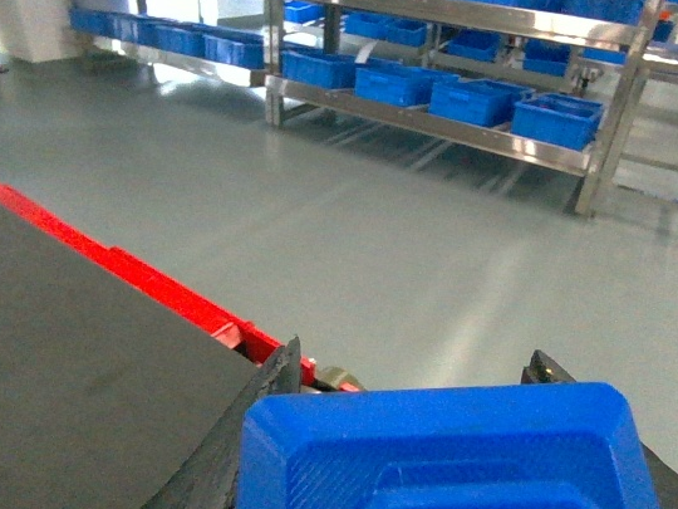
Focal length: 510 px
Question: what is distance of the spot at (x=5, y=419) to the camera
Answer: approx. 43.1 cm

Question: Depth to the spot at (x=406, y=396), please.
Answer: approx. 6.7 cm

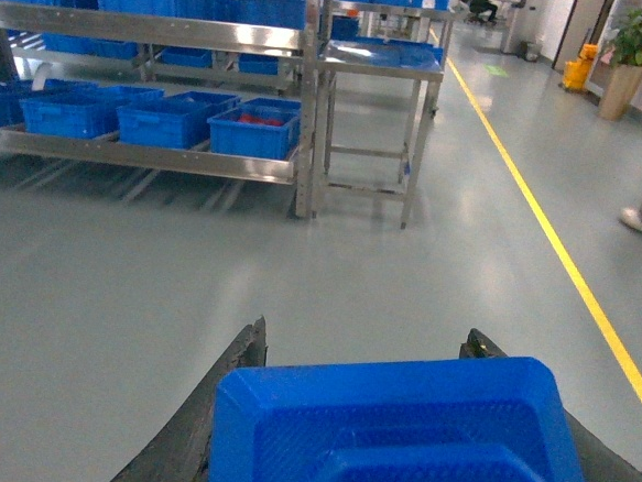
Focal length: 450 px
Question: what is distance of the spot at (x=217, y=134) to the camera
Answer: approx. 197.9 cm

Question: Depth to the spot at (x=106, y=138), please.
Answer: approx. 207.3 cm

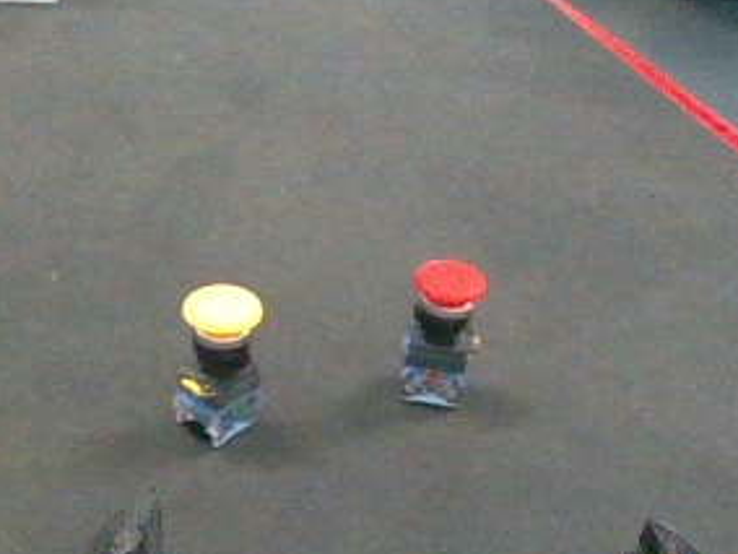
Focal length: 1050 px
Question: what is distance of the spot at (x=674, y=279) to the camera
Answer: approx. 77.8 cm

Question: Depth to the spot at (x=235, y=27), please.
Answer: approx. 116.3 cm

